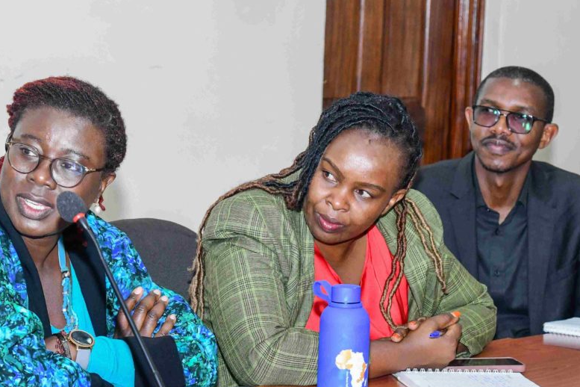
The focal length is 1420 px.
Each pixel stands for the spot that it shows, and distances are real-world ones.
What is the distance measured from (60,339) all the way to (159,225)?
75 cm

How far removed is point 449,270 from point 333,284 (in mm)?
736

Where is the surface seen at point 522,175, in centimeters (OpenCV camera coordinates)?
(60, -5, 372)

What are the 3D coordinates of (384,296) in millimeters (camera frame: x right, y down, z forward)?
(192, 211, 2909)

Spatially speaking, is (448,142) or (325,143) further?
(448,142)

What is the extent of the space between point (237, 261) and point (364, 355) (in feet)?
1.99

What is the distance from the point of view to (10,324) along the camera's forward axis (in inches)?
87.9

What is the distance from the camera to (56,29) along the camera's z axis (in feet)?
15.8

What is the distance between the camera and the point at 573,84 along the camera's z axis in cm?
622

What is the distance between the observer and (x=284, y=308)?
2.64 meters

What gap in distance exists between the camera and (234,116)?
206 inches

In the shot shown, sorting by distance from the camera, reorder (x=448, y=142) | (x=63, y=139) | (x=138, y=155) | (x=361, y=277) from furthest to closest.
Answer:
(x=448, y=142) > (x=138, y=155) > (x=361, y=277) > (x=63, y=139)

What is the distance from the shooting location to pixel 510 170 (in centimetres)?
366

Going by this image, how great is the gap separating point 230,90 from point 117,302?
2.72 metres

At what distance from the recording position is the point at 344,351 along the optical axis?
205 centimetres

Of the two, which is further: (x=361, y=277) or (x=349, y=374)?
(x=361, y=277)

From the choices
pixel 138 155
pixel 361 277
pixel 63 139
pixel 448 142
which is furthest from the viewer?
pixel 448 142

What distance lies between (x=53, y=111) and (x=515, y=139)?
1503 millimetres

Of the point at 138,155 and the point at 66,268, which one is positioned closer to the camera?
the point at 66,268

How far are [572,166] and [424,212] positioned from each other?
10.6 ft

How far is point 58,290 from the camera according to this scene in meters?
2.55

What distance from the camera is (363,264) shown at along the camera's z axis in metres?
2.93

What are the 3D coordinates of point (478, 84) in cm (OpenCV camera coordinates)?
(79, -45, 601)
